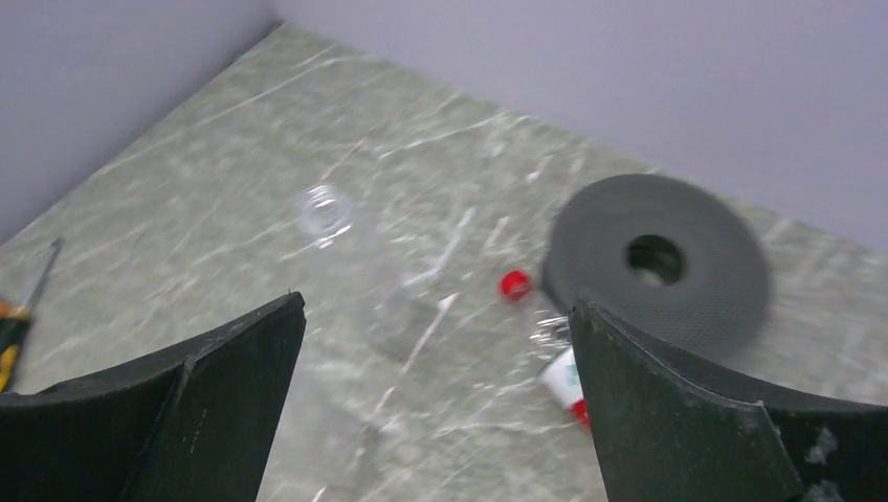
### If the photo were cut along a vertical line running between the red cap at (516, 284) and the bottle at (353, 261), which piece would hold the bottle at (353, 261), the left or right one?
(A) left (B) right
A

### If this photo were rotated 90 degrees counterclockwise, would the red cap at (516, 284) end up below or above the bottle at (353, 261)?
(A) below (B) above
B

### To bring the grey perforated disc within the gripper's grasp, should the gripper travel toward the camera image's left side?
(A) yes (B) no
B

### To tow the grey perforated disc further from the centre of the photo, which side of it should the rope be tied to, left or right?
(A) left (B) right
B

